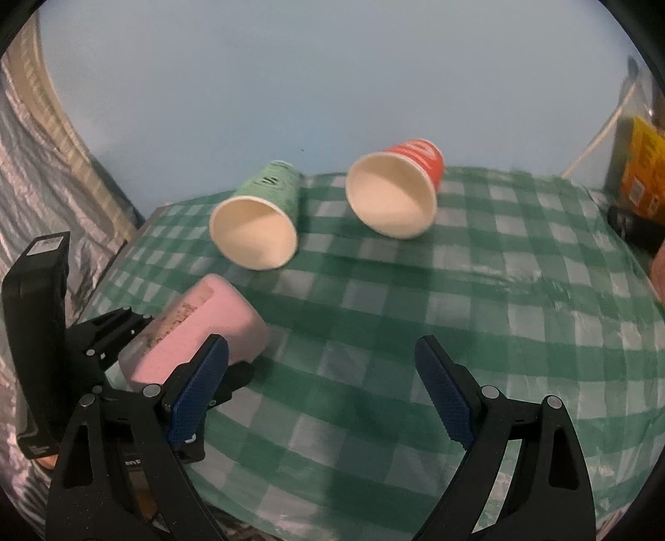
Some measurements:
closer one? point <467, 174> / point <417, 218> In the comparison between point <467, 174> and point <417, 218>, the closer to the camera is point <417, 218>.
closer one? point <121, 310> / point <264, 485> In the comparison between point <121, 310> and point <264, 485>, the closer to the camera is point <264, 485>.
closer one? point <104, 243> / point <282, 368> In the comparison between point <104, 243> and point <282, 368>, the closer to the camera is point <282, 368>.
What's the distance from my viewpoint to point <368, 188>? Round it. Looking through the camera, point <368, 188> is about 0.25 m away.
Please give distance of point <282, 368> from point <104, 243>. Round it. Going straight from point <282, 368> to point <104, 243> covers 0.65 m.
